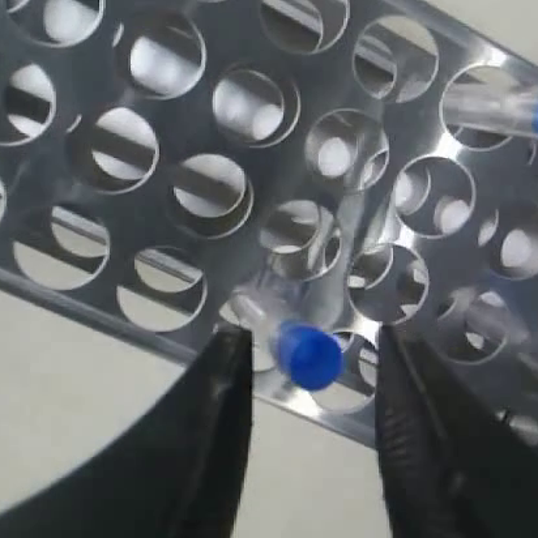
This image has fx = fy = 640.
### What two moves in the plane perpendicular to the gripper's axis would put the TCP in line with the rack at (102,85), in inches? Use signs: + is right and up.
(-2.0, 1.7)

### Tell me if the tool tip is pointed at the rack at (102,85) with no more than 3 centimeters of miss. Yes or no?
no

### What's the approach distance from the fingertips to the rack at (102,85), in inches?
2.0

